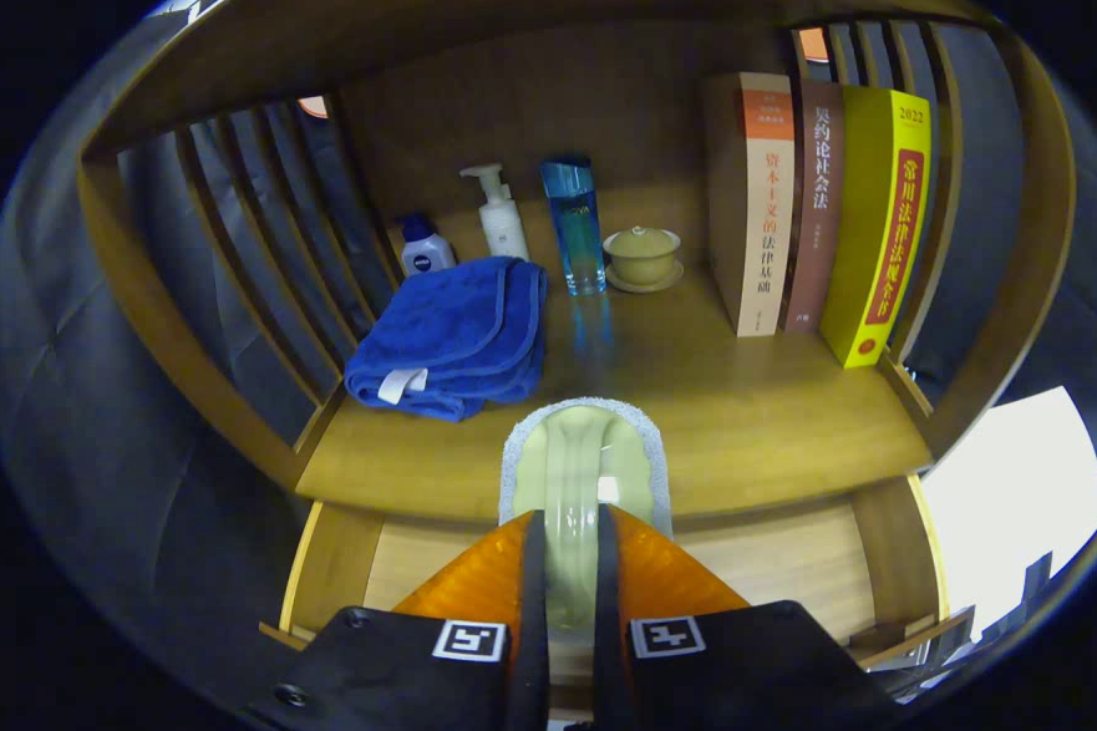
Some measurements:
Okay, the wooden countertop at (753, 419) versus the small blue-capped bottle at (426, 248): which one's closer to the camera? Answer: wooden countertop
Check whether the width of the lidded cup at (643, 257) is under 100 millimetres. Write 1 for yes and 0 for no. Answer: 1
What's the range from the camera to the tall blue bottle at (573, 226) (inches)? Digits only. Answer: 16.6
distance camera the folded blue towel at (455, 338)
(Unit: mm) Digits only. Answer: 346
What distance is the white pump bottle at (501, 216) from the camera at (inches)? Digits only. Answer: 17.4
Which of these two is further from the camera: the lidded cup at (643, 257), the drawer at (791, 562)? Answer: lidded cup
